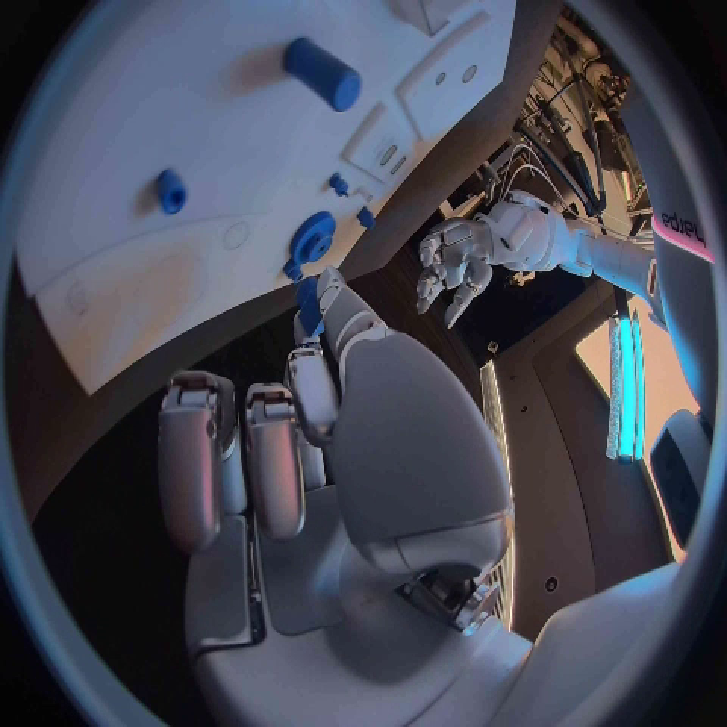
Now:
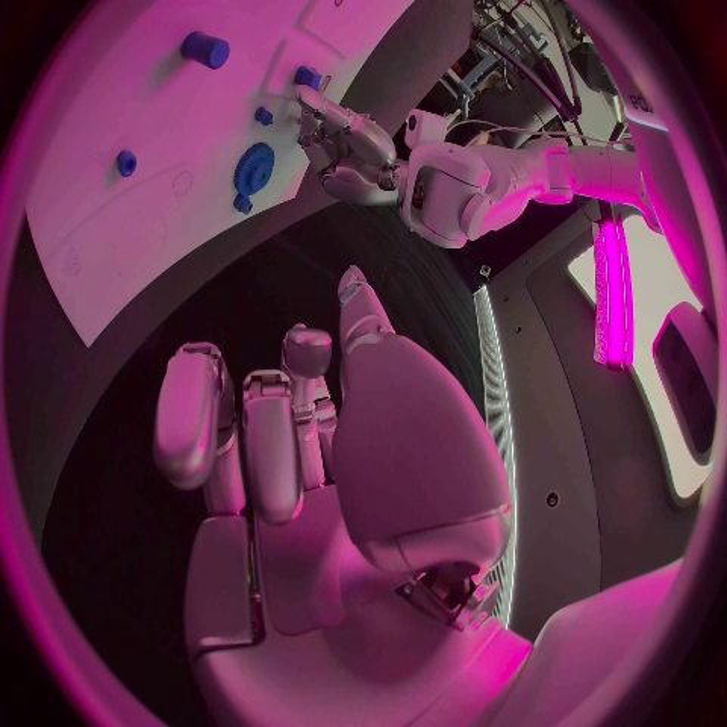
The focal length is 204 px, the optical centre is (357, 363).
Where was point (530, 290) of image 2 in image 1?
[537, 369]
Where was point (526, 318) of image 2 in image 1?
[531, 398]
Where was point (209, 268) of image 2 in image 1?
[242, 326]
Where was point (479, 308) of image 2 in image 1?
[485, 383]
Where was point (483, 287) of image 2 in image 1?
[490, 362]
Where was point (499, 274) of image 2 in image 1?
[506, 351]
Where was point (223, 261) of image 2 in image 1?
[256, 320]
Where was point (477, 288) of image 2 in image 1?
[484, 363]
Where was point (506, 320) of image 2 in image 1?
[512, 399]
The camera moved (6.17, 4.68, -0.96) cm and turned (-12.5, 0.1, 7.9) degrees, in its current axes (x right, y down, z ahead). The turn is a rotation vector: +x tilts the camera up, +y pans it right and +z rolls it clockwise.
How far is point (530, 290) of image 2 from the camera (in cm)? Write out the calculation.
In image 1: (537, 369)
Lens distortion: too large to triangulate
Estimated depth ≈ 175.0 cm
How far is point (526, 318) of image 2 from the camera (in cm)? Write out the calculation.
In image 1: (531, 398)
Lens distortion: too large to triangulate
Estimated depth ≈ 162.4 cm
